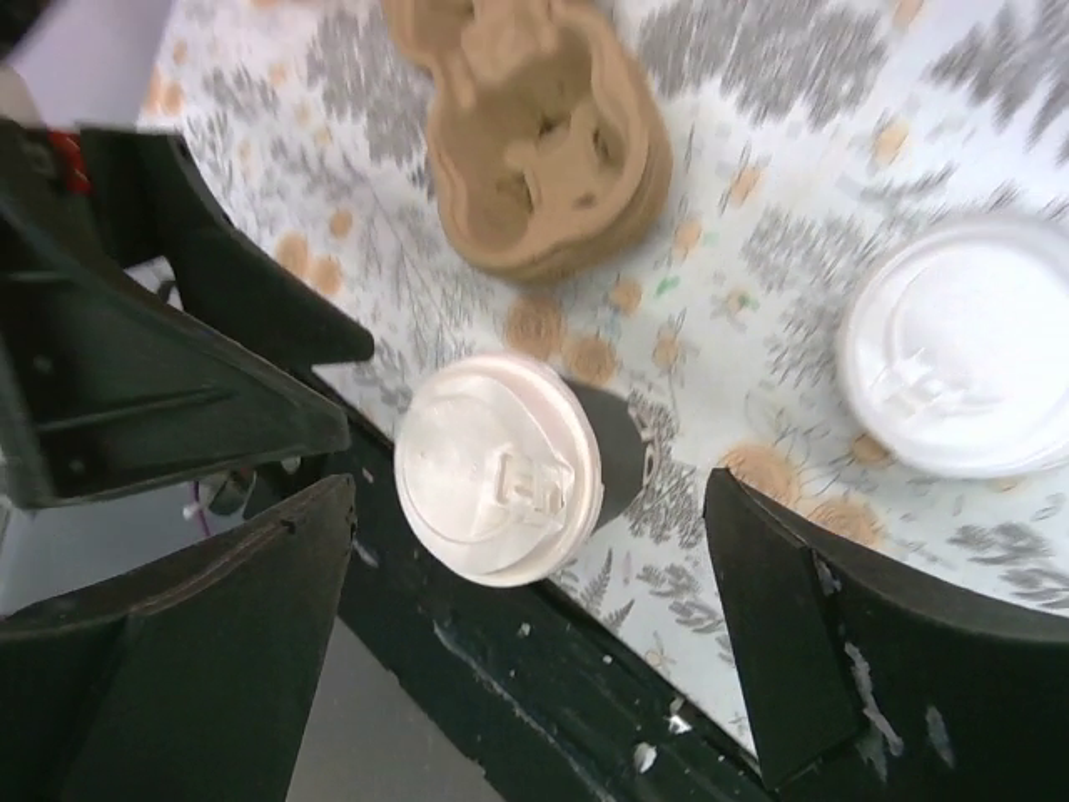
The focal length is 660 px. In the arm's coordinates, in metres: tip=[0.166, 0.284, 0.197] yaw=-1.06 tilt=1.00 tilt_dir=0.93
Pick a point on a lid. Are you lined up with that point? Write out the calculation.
Lid: pixel (956, 329)
Where the gripper would land if it went straight down: (749, 448)
Offset right in the picture ≈ 0.083 m
Offset up in the picture ≈ 0.048 m
Picture right, in the arm's axes = (cos(yaw), sin(yaw)) = (cos(-1.06), sin(-1.06)) = (0.489, -0.872)
Picture up, in the arm's axes = (-sin(yaw), cos(yaw)) = (0.872, 0.489)
Move = offset right × picture right + offset up × picture up = 0.083 × (0.489, -0.872) + 0.048 × (0.872, 0.489) = (0.082, -0.049) m
Target = tip + move = (0.166, 0.284) + (0.082, -0.049) = (0.248, 0.235) m
Length of the move = √(0.082² + (-0.049)²) = 0.096 m
Lined up (within 0.02 m)? 0.096 ≥ 0.02, so no
